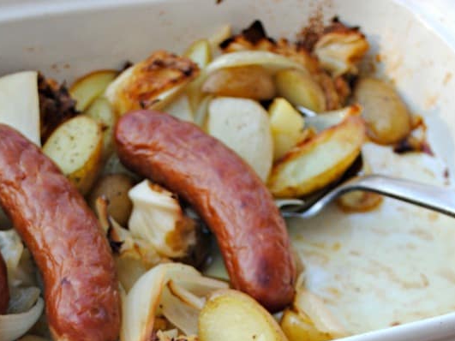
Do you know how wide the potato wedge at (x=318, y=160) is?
2.5 centimeters
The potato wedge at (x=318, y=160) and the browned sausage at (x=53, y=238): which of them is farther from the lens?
the potato wedge
